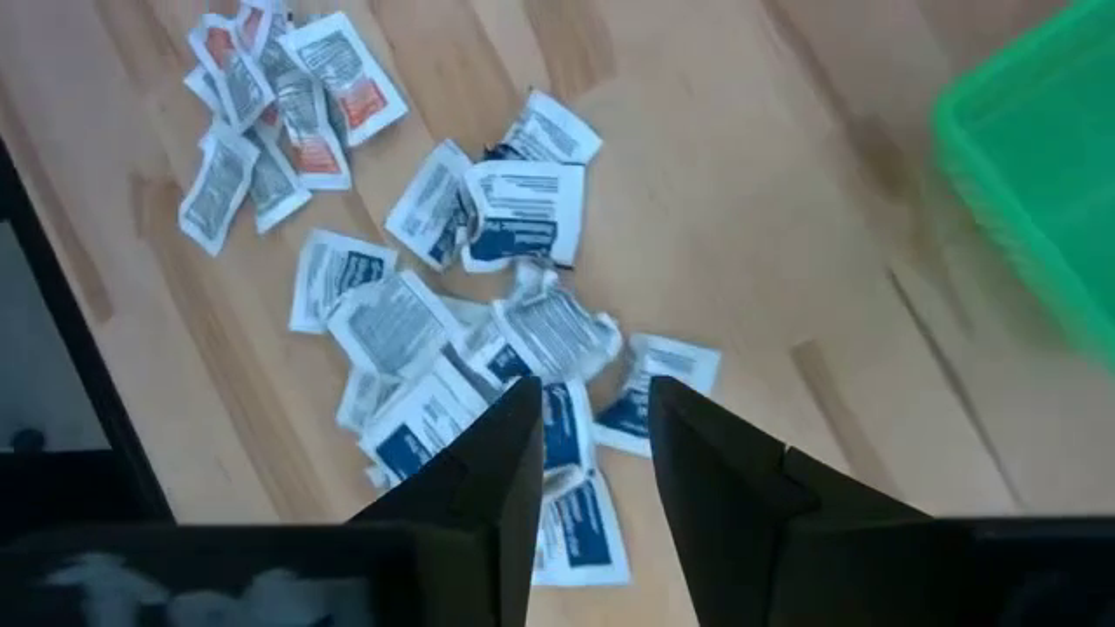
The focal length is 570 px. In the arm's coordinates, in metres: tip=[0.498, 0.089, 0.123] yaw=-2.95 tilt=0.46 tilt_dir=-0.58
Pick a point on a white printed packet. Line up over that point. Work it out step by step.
White printed packet: at (671, 357)
Spot straight below the gripper: (684, 346)
Offset right in the image ≈ -0.005 m
Offset up in the image ≈ -0.004 m
Image right, in the arm's axes = (cos(yaw), sin(yaw)) = (cos(-2.95), sin(-2.95)) = (-0.982, -0.190)
Image up, in the arm's axes = (-sin(yaw), cos(yaw)) = (0.190, -0.982)
Move = offset right × image right + offset up × image up = -0.005 × (-0.982, -0.190) + (-0.004) × (0.190, -0.982) = (0.004, 0.005) m
New position = tip + move = (0.498, 0.089) + (0.004, 0.005) = (0.502, 0.094) m
Distance to move = √(0.004² + 0.005²) = 0.006 m
Lined up before the move (within 0.02 m)? 0.006 < 0.02, so yes
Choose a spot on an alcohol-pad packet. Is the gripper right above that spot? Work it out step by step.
Alcohol-pad packet: at (579, 551)
Spot straight below the gripper: (684, 346)
Offset right in the image ≈ -0.043 m
Offset up in the image ≈ -0.090 m
Image right, in the arm's axes = (cos(yaw), sin(yaw)) = (cos(-2.95), sin(-2.95)) = (-0.982, -0.190)
Image up, in the arm's axes = (-sin(yaw), cos(yaw)) = (0.190, -0.982)
Move = offset right × image right + offset up × image up = -0.043 × (-0.982, -0.190) + (-0.090) × (0.190, -0.982) = (0.025, 0.097) m
New position = tip + move = (0.498, 0.089) + (0.025, 0.097) = (0.523, 0.186) m
Distance to move = √(0.025² + 0.097²) = 0.100 m
Lined up (within 0.02 m)? 0.100 ≥ 0.02, so no
